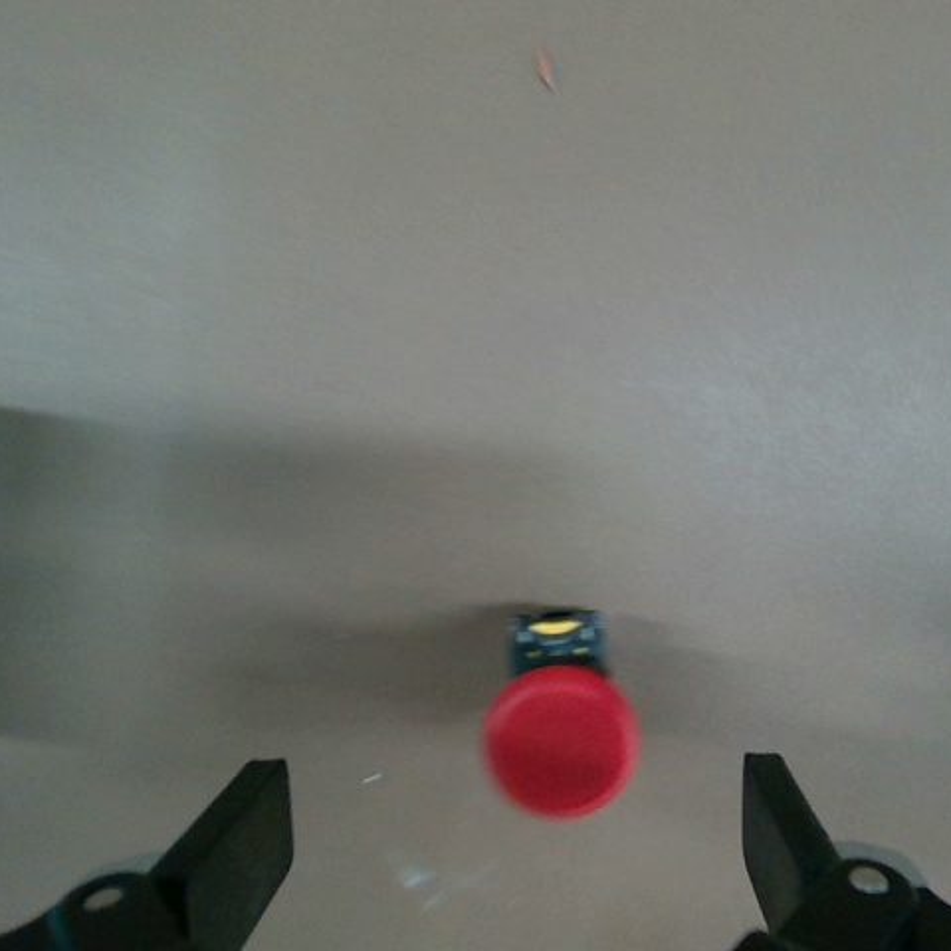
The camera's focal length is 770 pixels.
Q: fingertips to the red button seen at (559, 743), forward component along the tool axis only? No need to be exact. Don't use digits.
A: Twenty-eight millimetres.
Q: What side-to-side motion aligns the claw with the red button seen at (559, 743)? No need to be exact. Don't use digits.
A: Eight millimetres right.
